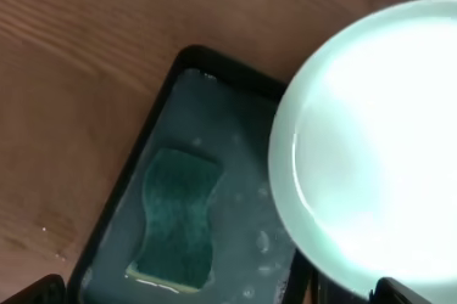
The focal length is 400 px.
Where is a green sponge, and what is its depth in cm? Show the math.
Position in the image: (172, 263)
Edge pixels: (165, 284), (190, 154)
Apparent size = √((190 − 165)² + (284 − 154)²) = 132 px
True size ≈ 11.7 cm
Depth = focal length × true size / apparent size = 400 × 11.7 / 132 = 35.5 cm
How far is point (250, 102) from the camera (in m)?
0.419
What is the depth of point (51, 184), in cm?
35.8
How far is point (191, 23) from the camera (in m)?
0.443
